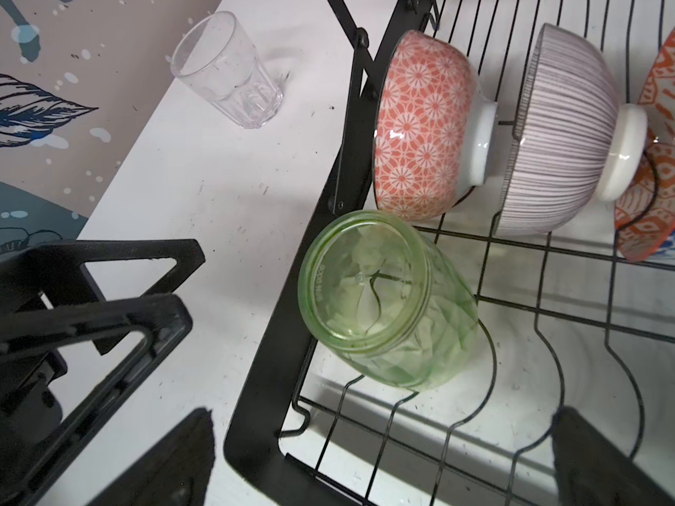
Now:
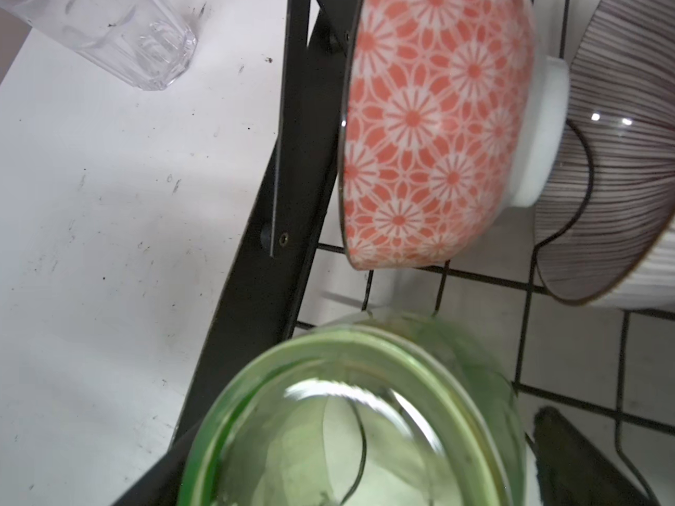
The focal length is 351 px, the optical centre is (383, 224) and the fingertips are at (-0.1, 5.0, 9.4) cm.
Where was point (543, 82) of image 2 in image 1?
[479, 112]
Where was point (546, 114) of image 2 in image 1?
[481, 128]
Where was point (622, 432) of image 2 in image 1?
[540, 321]
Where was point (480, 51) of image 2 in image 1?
[438, 97]
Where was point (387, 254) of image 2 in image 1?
[397, 201]
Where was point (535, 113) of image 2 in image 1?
[474, 127]
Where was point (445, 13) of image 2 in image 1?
[422, 81]
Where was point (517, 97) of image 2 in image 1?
[460, 118]
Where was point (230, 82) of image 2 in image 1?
[305, 122]
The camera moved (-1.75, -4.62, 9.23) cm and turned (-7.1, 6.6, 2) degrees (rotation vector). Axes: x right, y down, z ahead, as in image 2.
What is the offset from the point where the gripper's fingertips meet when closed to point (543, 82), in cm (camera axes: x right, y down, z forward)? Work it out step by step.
Match in image 1: (479, 112)
Lens distortion: small
Corrected for the turn = (479, 112) rotated by (7.1, -6.6, -2) degrees = (435, 63)
Parallax in x = 435 - 543 = -108 px
Pixels from centre = 435 - 383 = 52 px
Depth = (focal length · move right - pixels from centre · move ahead) / parallax = (351 · (-1.75) - 52 · 9.23) / (-108) = (-614.25 - 479.96) / (-108) = -1094.21 / (-108) = 10.1 cm
Right of the camera ≈ 4.6 cm
Down from the camera ≈ -3.8 cm
Offset = (right, down, depth) - fingertips = (4.6, -3.8, 10.1) - (-0.1, 5.0, 9.4) = (4.7, -8.8, 0.7) cm
Between the fingers? no
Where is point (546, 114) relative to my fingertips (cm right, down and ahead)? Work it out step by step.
Match in image 1: (481, 128)
Lens distortion: small
Corrected for the turn = (481, 128) rotated by (7.1, -6.6, -2) degrees = (438, 80)
Parallax in x = 438 - 546 = -108 px
Pixels from centre = 438 - 383 = 55 px
Depth = (focal length · move right - pixels from centre · move ahead) / parallax = (351 · (-1.75) - 55 · 9.23) / (-108) = (-614.25 - 507.65) / (-108) = -1121.9 / (-108) = 10.4 cm
Right of the camera ≈ 4.8 cm
Down from the camera ≈ -3.1 cm
Offset = (right, down, depth) - fingertips = (4.8, -3.1, 10.4) - (-0.1, 5.0, 9.4) = (4.9, -8.1, 1.0) cm
Between the fingers? no
